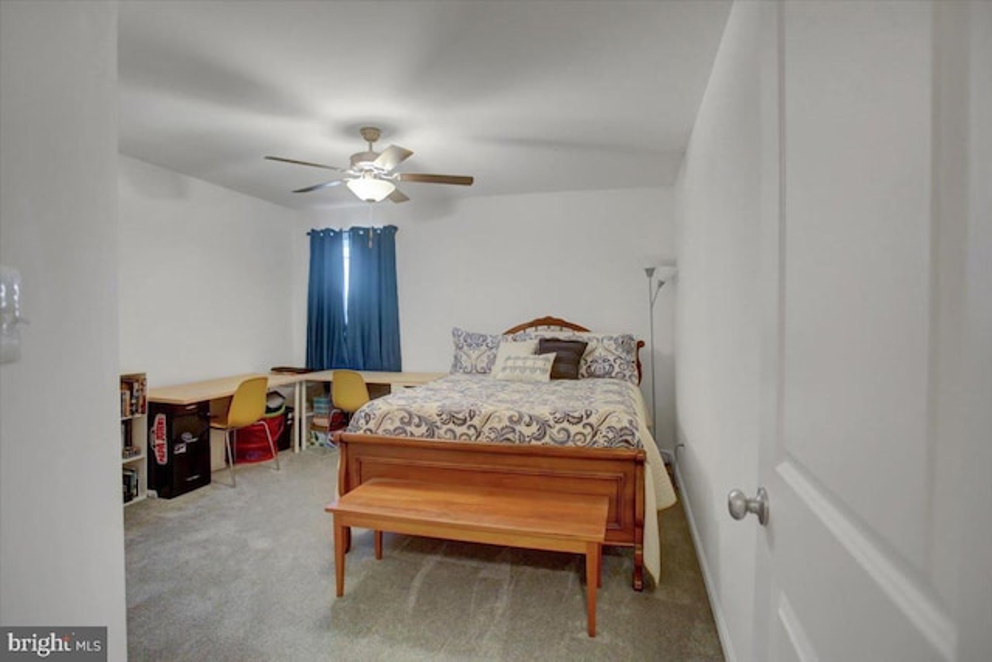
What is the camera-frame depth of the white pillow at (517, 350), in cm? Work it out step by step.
Opposite edges: (491, 368), (537, 343)
True size across the line of sight ~ 43.6 cm
Size in the image = sqrt((537 - 491)**2 + (368 - 343)**2) = 52 px
Focal length ~ 460 px
Depth = focal length * true size / size in the image = 460 * 43.6 / 52 = 385.7 cm
